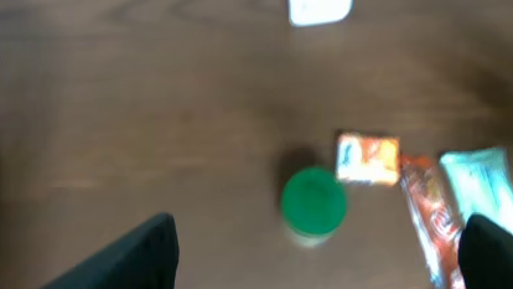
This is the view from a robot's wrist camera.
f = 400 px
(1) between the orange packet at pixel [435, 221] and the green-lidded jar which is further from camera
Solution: The orange packet.
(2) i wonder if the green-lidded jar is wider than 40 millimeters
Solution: Yep.
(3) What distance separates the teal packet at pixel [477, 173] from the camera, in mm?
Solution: Around 486 millimeters.
